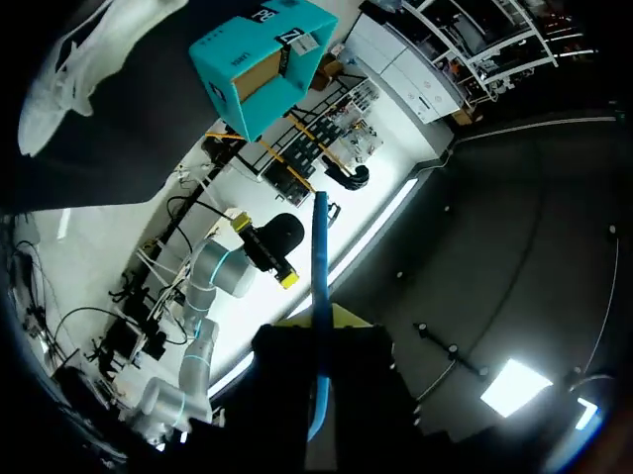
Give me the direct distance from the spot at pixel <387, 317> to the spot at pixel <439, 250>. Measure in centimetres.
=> Roughly 133.3 centimetres.
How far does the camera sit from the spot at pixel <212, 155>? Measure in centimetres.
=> I'd say 204.6 centimetres.
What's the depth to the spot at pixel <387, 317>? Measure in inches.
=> Estimated at 115.8 inches.
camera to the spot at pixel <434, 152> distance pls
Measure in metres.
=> The depth is 2.975 metres.
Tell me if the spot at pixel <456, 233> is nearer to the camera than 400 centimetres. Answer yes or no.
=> yes
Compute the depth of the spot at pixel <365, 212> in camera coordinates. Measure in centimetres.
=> About 340.2 centimetres from the camera.
